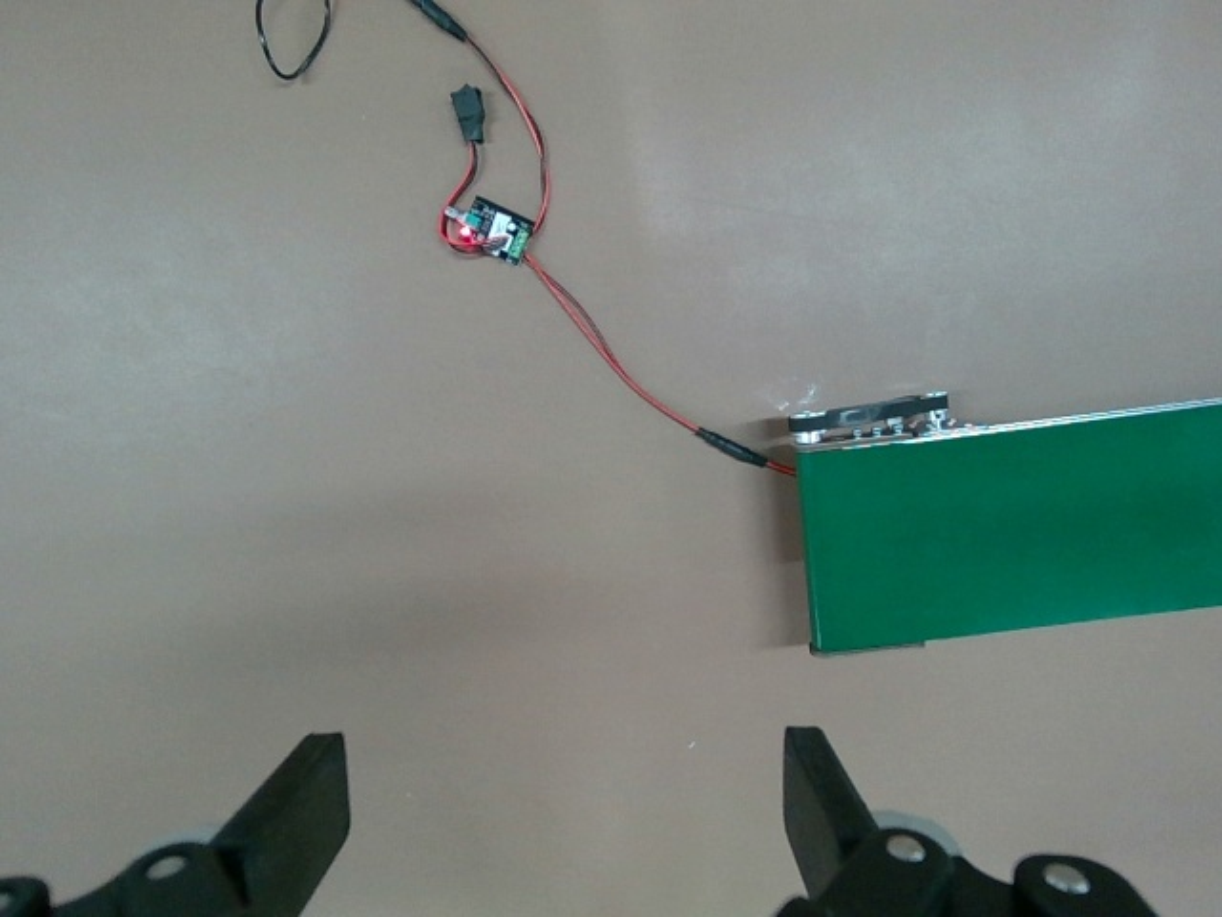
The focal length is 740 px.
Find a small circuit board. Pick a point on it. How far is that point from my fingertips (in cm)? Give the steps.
Where the fingertips would meet: pixel (570, 746), depth ~ 16.4 cm
Small circuit board: pixel (493, 224), depth ~ 55.3 cm
Forward = object depth - fingertip depth = 55.3 - 16.4 = 38.9 cm
Right of the fingertips ~ -8.2 cm
Down from the fingertips ~ -24.4 cm
Straight-line distance = sqrt(forward**2 + right**2 + down**2) = sqrt(38.9**2 + (-8.2)**2 + (-24.4)**2) = 46.6 cm
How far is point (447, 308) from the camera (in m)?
0.574
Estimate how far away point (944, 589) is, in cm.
52.9
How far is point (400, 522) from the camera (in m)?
0.603
